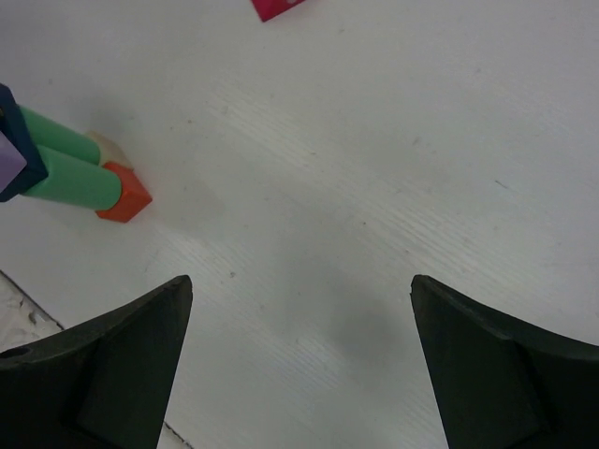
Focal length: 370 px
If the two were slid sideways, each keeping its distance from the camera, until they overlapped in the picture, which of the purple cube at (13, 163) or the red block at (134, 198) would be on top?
the purple cube

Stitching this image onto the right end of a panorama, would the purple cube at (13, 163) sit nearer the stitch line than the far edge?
yes

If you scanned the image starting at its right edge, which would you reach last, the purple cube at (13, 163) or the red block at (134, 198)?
the purple cube

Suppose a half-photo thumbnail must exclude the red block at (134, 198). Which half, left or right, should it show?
right

